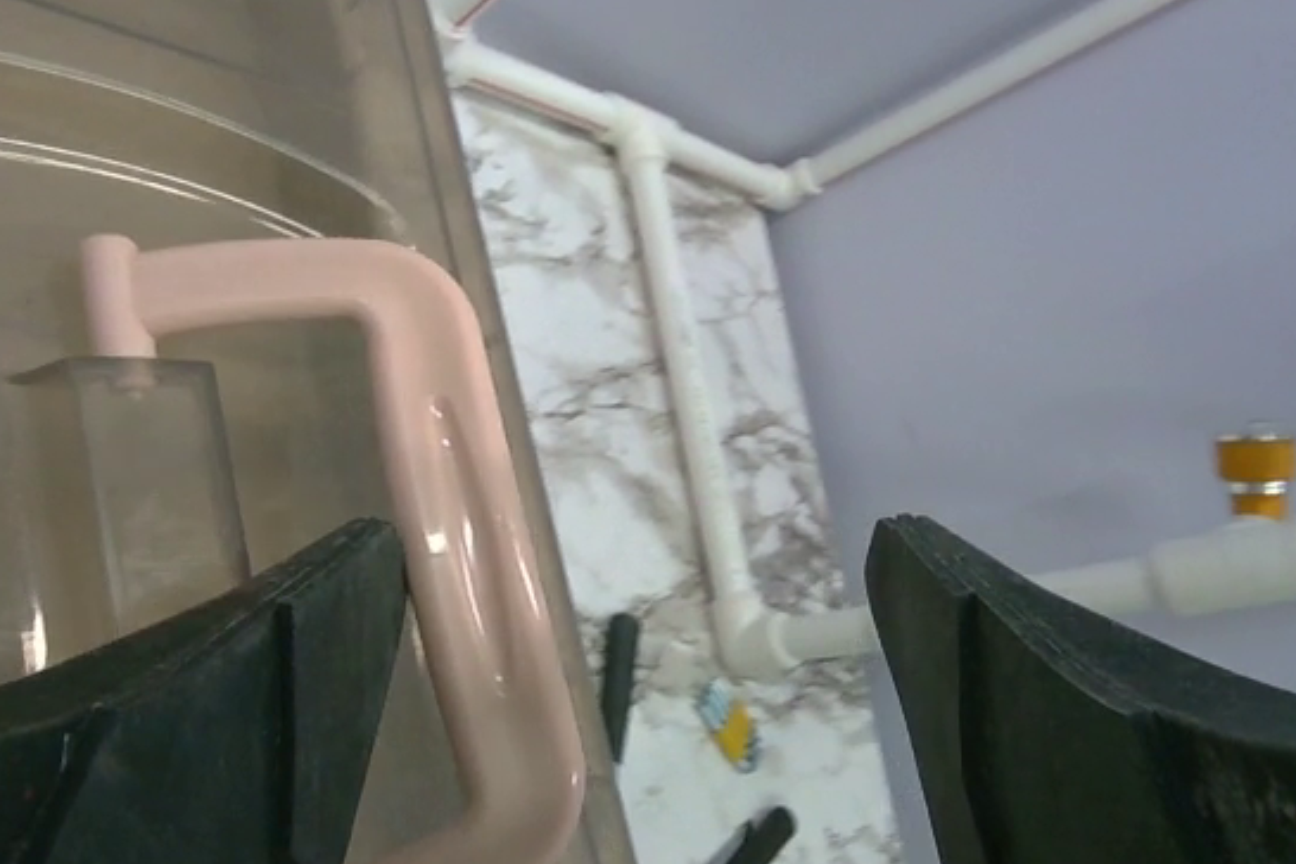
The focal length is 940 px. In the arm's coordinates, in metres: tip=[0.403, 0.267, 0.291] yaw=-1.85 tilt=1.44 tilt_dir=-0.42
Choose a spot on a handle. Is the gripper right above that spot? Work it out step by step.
Handle: at (473, 582)
Going straight down, the gripper lands at: (67, 748)
Offset right in the picture ≈ -0.015 m (as if seen from straight overhead; perspective puts the point's pixel right of the landing spot)
Offset up in the picture ≈ -0.005 m (as if seen from straight overhead; perspective puts the point's pixel above the landing spot)
Picture right, in the arm's axes = (cos(yaw), sin(yaw)) = (cos(-1.85), sin(-1.85)) = (-0.276, -0.961)
Picture up, in the arm's axes = (-sin(yaw), cos(yaw)) = (0.961, -0.276)
Move = offset right * picture right + offset up * picture up = -0.015 * (-0.276, -0.961) + (-0.005) * (0.961, -0.276) = (-0.001, 0.016) m
Target = tip + move = (0.403, 0.267) + (-0.001, 0.016) = (0.402, 0.283) m
Distance to move = sqrt((-0.001)^2 + 0.016^2) = 0.016 m
Lined up (within 0.02 m)? 0.016 < 0.02, so yes
